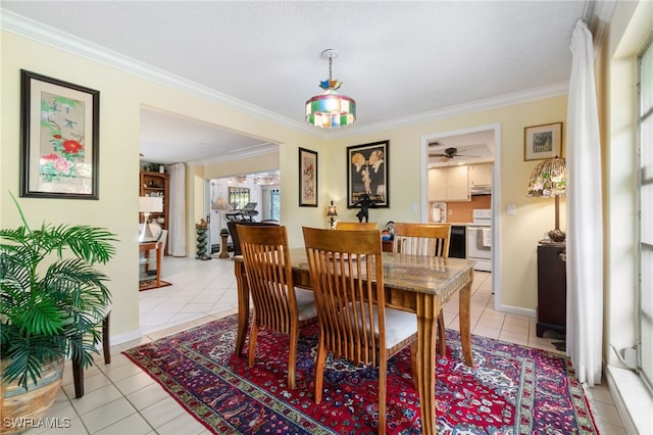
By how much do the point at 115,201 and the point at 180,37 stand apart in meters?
1.37

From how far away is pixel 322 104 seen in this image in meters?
1.99

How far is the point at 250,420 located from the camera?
57.0 inches

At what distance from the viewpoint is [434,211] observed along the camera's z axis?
6309mm

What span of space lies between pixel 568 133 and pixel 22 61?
12.0 ft

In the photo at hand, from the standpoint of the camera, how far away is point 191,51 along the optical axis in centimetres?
226

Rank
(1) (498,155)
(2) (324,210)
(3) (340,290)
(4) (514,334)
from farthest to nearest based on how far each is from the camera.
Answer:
(2) (324,210) > (1) (498,155) > (4) (514,334) > (3) (340,290)

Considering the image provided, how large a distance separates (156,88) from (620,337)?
3844 millimetres

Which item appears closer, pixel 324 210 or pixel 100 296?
pixel 100 296

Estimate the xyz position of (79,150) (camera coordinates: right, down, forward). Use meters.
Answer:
(-1.84, -0.50, 2.15)

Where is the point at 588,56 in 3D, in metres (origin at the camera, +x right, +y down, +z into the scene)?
(1.58, -0.97, 1.74)

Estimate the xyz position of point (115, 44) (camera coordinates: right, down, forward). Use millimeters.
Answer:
(-1574, -1292, 2158)

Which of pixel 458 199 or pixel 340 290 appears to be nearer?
pixel 340 290

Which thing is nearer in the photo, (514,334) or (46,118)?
(46,118)

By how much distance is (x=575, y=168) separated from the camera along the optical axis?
5.78ft

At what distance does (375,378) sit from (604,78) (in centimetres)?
236

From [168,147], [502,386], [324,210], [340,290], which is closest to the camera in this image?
[340,290]

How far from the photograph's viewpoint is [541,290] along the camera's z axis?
8.02 feet

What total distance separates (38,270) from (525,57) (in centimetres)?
398

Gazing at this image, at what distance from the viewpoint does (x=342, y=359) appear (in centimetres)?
203

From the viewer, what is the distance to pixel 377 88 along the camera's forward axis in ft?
9.55

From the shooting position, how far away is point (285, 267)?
5.45 feet

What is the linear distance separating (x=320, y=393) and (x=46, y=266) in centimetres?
210
